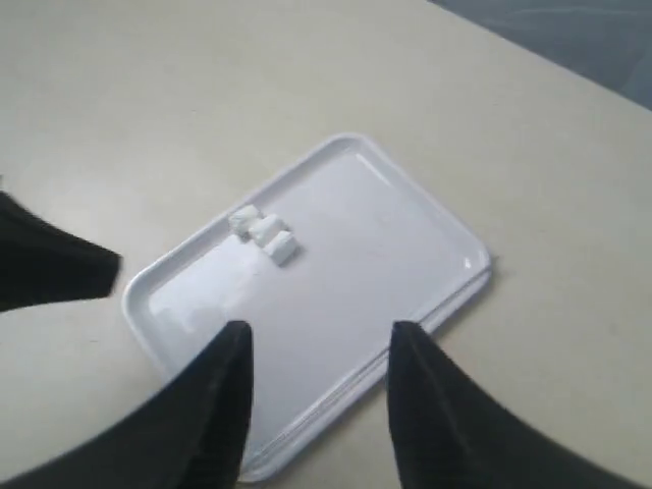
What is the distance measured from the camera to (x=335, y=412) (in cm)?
37.0

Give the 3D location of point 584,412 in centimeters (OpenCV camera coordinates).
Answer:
(18.6, 13.6, 36.4)

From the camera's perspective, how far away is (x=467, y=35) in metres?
0.528

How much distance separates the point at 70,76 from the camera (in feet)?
1.779

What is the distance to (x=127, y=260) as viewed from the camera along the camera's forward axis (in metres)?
0.441

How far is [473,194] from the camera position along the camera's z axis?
446mm

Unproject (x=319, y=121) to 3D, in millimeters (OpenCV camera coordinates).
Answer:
(-5, -99, 492)

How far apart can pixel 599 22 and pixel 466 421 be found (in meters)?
0.655

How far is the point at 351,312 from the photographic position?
0.403 meters

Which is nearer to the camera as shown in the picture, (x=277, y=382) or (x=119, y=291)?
(x=277, y=382)

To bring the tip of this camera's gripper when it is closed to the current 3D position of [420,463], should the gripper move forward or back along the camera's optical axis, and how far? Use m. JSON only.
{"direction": "back", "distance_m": 0.029}

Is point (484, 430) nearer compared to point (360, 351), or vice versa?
point (484, 430)

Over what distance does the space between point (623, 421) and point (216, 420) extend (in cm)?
37.6

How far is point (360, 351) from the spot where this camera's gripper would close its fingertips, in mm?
279

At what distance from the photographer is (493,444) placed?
0.070 metres

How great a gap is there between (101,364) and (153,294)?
0.065 m

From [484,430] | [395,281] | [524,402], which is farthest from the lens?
[395,281]

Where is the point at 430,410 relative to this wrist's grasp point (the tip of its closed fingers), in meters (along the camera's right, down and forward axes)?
(0.018, 0.000, -0.035)

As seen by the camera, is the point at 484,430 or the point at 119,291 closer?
the point at 484,430

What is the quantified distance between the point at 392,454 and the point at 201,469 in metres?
0.322

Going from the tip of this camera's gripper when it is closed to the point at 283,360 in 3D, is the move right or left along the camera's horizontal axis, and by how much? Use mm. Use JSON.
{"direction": "left", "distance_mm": 31}

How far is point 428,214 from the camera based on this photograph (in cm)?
43.6

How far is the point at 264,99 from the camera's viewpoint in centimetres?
50.9

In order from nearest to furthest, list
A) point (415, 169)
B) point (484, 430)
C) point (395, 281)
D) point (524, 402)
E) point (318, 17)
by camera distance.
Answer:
point (484, 430)
point (524, 402)
point (395, 281)
point (415, 169)
point (318, 17)

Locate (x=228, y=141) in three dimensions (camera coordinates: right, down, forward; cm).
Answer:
(-9.4, -8.0, 48.9)

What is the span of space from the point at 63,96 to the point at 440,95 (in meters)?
0.389

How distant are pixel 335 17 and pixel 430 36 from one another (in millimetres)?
105
